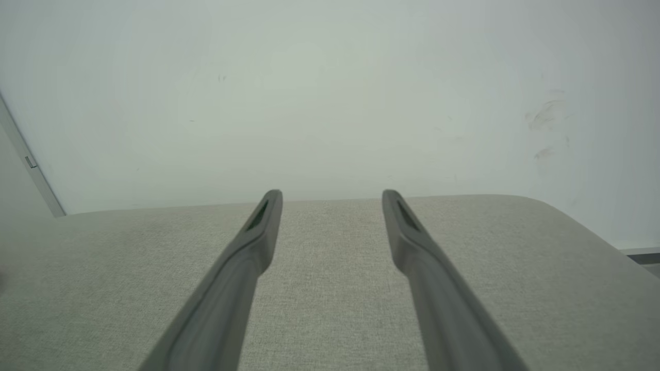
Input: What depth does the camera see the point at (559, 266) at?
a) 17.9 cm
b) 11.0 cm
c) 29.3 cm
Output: c) 29.3 cm
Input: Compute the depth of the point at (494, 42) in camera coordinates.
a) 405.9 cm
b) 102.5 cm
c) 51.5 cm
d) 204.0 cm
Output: c) 51.5 cm
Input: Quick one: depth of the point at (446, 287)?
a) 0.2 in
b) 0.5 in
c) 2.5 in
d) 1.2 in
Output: c) 2.5 in
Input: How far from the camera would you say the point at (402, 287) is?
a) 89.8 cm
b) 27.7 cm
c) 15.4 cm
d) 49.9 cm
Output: b) 27.7 cm
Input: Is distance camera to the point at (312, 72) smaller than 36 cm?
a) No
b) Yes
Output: a) No
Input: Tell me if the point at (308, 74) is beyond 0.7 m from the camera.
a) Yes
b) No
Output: b) No
